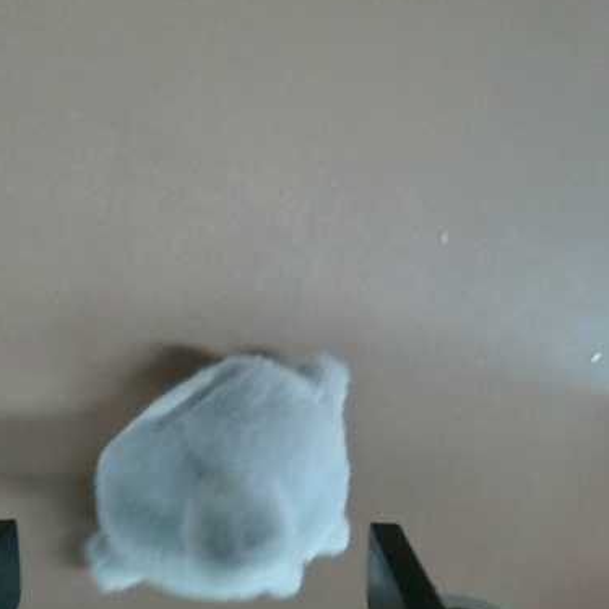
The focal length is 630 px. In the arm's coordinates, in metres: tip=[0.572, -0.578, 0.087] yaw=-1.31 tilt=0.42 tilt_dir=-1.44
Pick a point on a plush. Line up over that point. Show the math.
Plush: pixel (224, 481)
Where the gripper would land: (152, 508)
Offset right in the picture ≈ 0.020 m
Offset up in the picture ≈ 0.009 m
Picture right, in the arm's axes = (cos(yaw), sin(yaw)) = (cos(-1.31), sin(-1.31)) = (0.258, -0.966)
Picture up, in the arm's axes = (-sin(yaw), cos(yaw)) = (0.966, 0.258)
Move = offset right · picture right + offset up · picture up = 0.020 · (0.258, -0.966) + 0.009 · (0.966, 0.258) = (0.014, -0.017) m
New position = tip + move = (0.572, -0.578) + (0.014, -0.017) = (0.586, -0.595) m
Length of the move = √(0.014² + (-0.017)²) = 0.022 m
Lined up before the move (within 0.02 m)? 0.022 ≥ 0.02, so no
